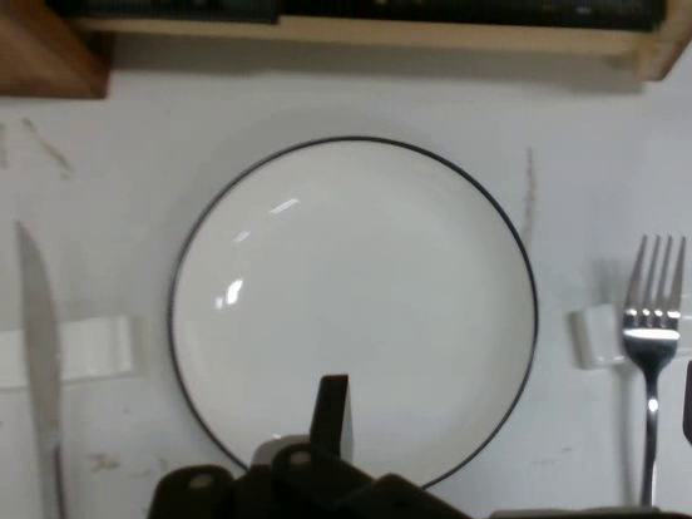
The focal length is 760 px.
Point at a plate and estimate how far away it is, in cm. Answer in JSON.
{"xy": [352, 309], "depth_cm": 40.3}
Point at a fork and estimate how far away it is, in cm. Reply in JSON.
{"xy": [652, 340], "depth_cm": 38.8}
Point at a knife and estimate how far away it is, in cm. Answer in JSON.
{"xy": [40, 376], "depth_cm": 39.4}
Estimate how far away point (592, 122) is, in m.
0.422
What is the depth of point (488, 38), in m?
0.388
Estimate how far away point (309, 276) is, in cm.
40.5
